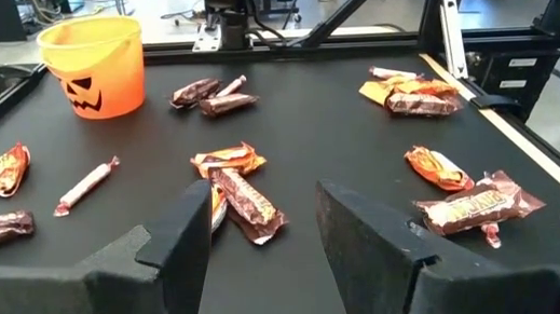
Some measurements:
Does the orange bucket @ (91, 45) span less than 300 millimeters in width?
yes
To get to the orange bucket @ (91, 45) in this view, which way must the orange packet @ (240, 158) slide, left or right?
left
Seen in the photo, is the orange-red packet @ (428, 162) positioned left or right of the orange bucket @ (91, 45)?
right
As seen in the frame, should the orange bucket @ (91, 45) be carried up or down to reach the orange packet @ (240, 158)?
down
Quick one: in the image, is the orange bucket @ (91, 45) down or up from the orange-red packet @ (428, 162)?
up
